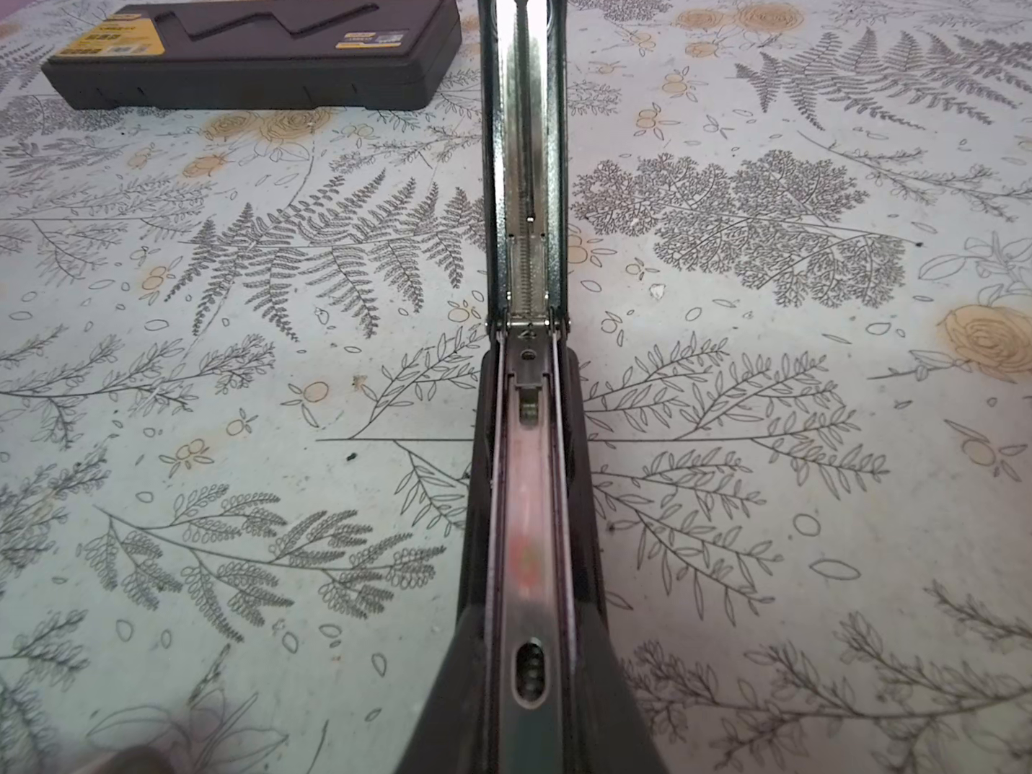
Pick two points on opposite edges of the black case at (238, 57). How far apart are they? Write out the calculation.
Actual size: about 25.5 cm
Endpoints: (43, 66), (457, 49)
Size in the image = sqrt((457 - 43)^2 + (66 - 49)^2) = 414 px
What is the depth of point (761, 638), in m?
0.116
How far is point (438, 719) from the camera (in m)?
0.066
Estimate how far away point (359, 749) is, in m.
0.110
